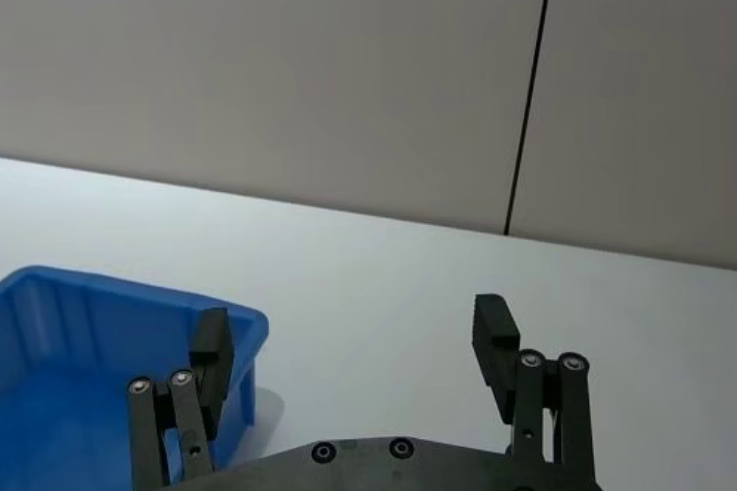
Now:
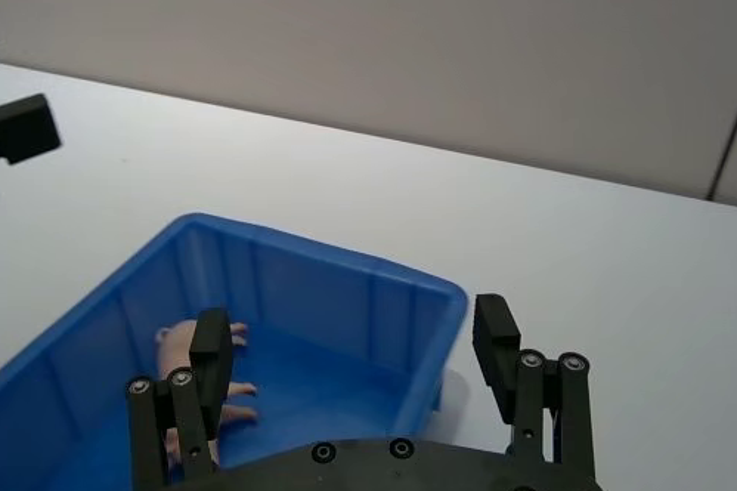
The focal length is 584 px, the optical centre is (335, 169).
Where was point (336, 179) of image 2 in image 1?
[183, 233]
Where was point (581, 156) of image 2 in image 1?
[400, 201]
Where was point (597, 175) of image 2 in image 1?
[414, 217]
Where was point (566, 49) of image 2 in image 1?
[377, 111]
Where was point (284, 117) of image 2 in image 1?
[140, 178]
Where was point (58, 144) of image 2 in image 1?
out of view
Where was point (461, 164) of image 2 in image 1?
[299, 214]
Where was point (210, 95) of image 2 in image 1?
[68, 160]
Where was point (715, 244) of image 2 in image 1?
[501, 269]
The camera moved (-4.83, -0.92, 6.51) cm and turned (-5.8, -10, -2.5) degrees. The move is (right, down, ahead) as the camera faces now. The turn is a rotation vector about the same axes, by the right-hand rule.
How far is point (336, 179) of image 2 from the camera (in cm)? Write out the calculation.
In image 1: (183, 233)
Lens distortion: small
With the camera's turn undone = (183, 233) rotated by (5.8, 10, 2.5) degrees = (287, 168)
Parallax in x = 287 - 336 = -49 px
Pixels from centre = 287 - 335 = -48 px
Depth = (focal length * move right - pixels from centre * move ahead) / parallax = (584 * (-4.83) - (-48) * 6.51) / (-49) = (-2820.72 - (-312.48)) / (-49) = -2508.24 / (-49) = 51.2 cm
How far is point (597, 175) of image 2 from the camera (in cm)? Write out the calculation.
In image 1: (414, 217)
Lens distortion: small
With the camera's turn undone = (414, 217) rotated by (5.8, 10, 2.5) degrees = (520, 164)
Parallax in x = 520 - 597 = -77 px
Pixels from centre = 520 - 335 = 185 px
Depth = (focal length * move right - pixels from centre * move ahead) / parallax = (584 * (-4.83) - 185 * 6.51) / (-77) = (-2820.72 - 1204.35) / (-77) = -4025.07 / (-77) = 52.3 cm
